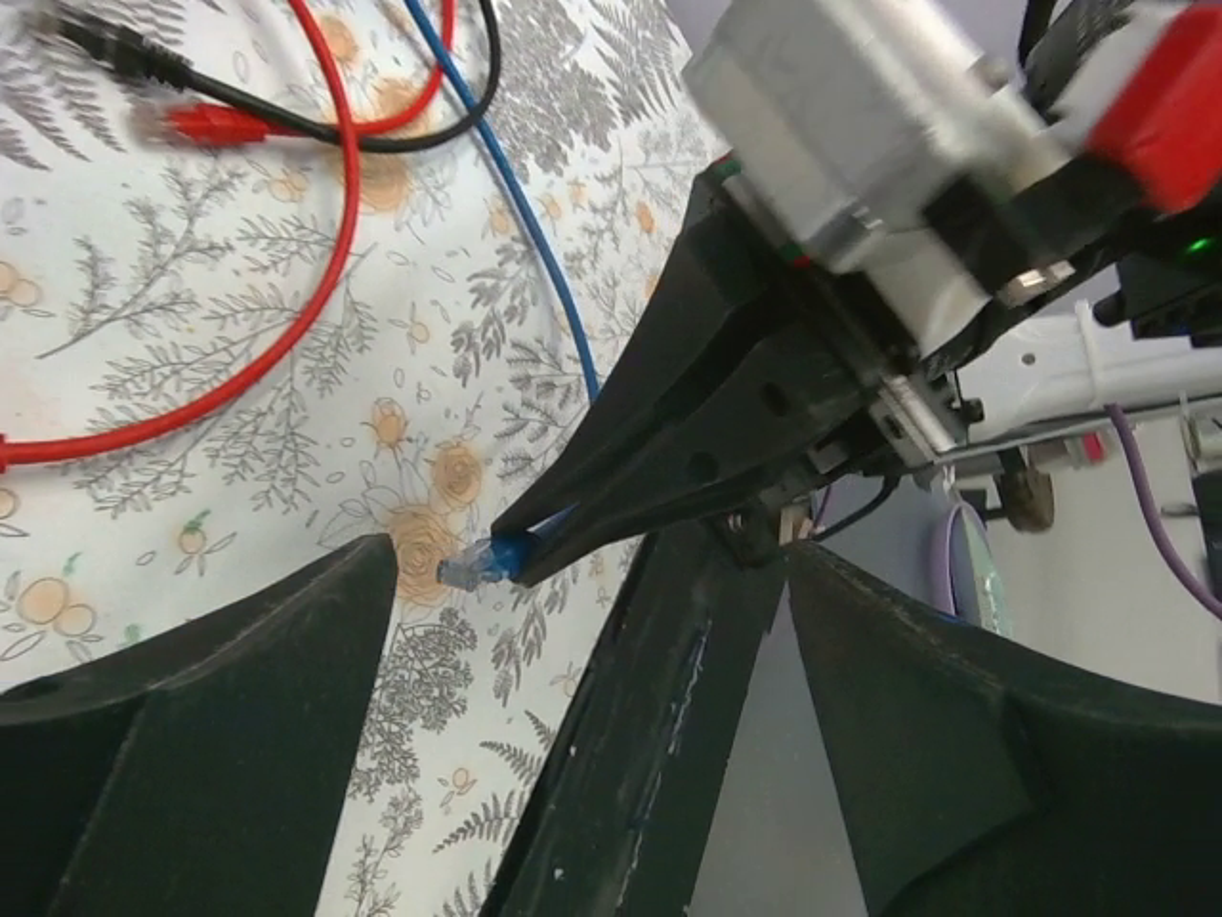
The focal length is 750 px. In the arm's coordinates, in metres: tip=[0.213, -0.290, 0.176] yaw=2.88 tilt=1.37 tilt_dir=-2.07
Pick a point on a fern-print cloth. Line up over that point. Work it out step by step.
Fern-print cloth: pixel (155, 262)
Spot straight below the gripper: (235, 633)
Gap right in the picture ≈ -0.052 m
Gap up in the picture ≈ 0.116 m
Picture right, in the arm's axes = (cos(yaw), sin(yaw)) = (cos(2.88), sin(2.88)) = (-0.966, 0.259)
Picture up, in the arm's axes = (-sin(yaw), cos(yaw)) = (-0.259, -0.966)
Move = gap right × picture right + gap up × picture up = -0.052 × (-0.966, 0.259) + 0.116 × (-0.259, -0.966) = (0.020, -0.126) m
New position = tip + move = (0.213, -0.290) + (0.020, -0.126) = (0.233, -0.416) m
Distance to move = √(0.020² + (-0.126)²) = 0.128 m
Already lined up (within 0.02 m)? 0.128 ≥ 0.02, so no
